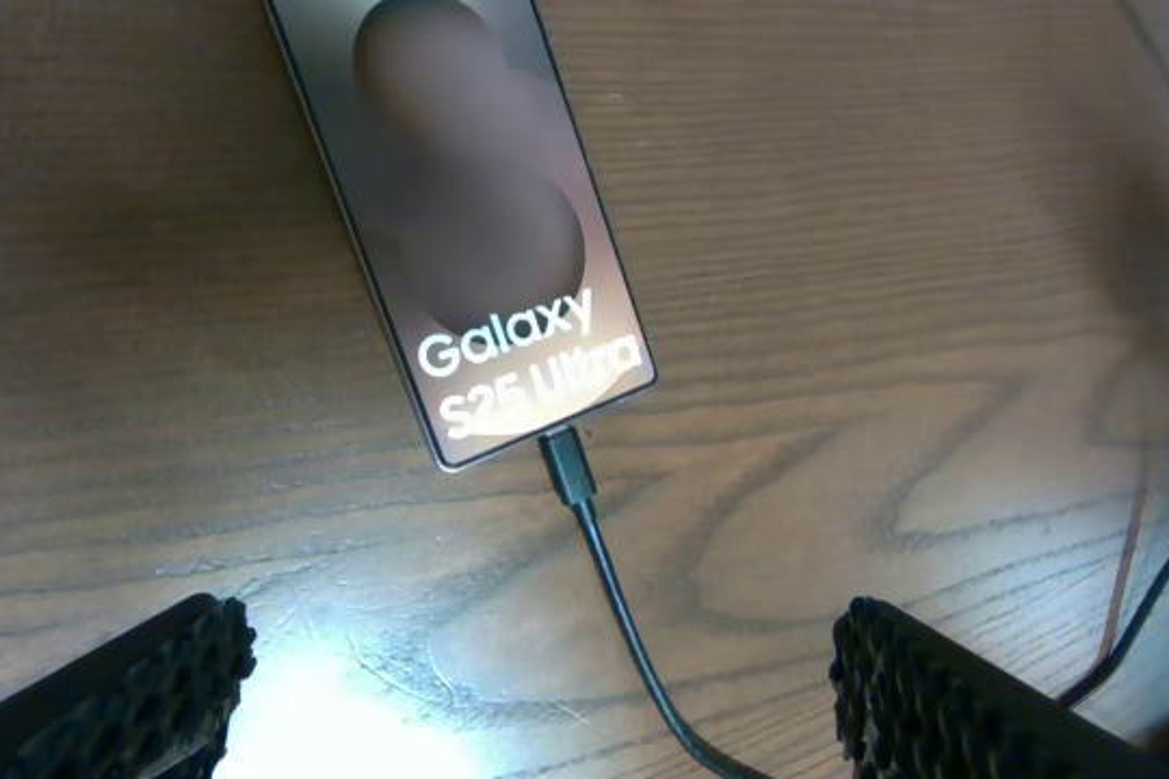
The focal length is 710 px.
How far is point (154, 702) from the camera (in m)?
0.078
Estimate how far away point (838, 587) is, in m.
0.271
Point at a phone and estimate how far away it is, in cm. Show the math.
Location: (429, 83)
Edge pixels: (354, 238), (583, 153)
Size in the image = √((583 - 354)² + (238 - 153)²) = 244 px
Actual size ≈ 7.6 cm
Distance from the camera = focal length · actual size / size in the image = 710 · 7.6 / 244 = 22.1 cm
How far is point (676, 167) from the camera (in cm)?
24.5
